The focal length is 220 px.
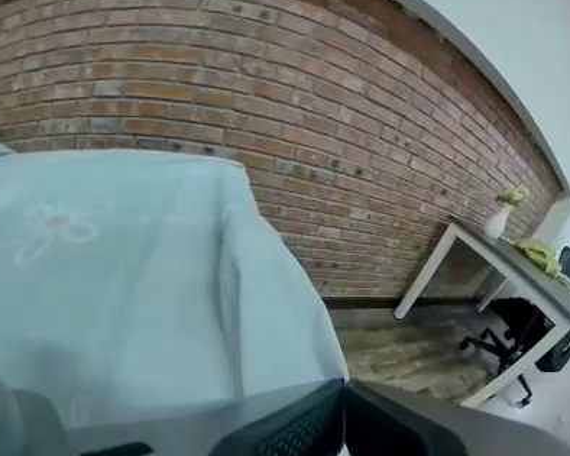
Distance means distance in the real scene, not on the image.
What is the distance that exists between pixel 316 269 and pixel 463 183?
3.079ft

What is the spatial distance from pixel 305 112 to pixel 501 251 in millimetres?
1019

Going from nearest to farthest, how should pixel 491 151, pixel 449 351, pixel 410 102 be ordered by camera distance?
1. pixel 410 102
2. pixel 491 151
3. pixel 449 351

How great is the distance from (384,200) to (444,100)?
1.739 ft

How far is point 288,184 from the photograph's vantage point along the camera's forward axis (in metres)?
0.879

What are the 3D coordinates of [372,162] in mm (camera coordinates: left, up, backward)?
(-348, 283, -869)

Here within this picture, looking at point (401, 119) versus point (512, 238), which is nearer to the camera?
point (401, 119)

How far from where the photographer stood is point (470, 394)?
27.75 inches

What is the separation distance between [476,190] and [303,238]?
1044 millimetres

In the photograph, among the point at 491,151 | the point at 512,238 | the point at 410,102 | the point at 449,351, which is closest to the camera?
the point at 410,102

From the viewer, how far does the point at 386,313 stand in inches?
49.45

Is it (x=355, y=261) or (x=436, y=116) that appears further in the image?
(x=355, y=261)

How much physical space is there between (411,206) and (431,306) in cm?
98.9

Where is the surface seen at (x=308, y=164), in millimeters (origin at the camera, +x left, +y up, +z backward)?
(-84, 244, -850)

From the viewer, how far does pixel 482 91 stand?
72.5 cm

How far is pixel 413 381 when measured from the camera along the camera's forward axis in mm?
805

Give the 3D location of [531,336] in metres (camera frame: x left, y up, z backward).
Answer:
(-1.483, -0.598, -0.681)

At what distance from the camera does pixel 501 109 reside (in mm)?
757

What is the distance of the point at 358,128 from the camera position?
0.802 metres

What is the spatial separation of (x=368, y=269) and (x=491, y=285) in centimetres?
149.7

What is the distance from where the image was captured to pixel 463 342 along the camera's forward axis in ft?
3.391

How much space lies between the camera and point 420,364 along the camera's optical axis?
2.961 feet
